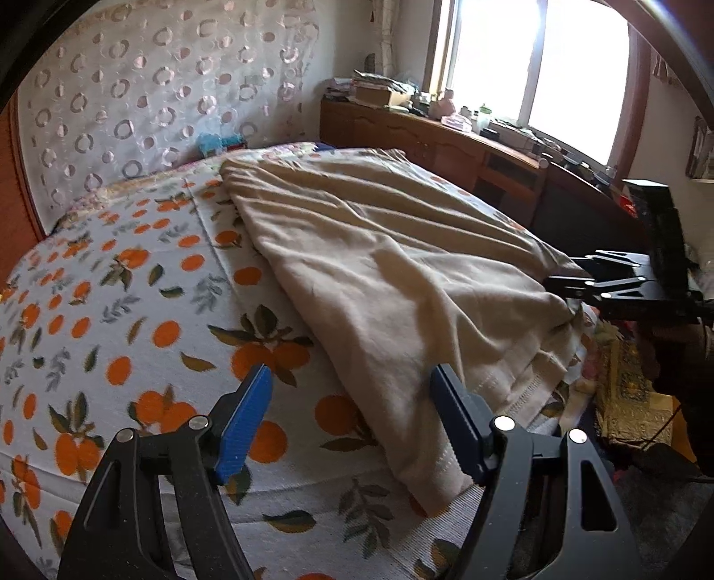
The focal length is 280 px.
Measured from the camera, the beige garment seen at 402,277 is 163 mm away.
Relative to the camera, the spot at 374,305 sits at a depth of 147 mm.
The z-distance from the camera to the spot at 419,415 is 108 mm.
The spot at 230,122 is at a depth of 1545 mm.
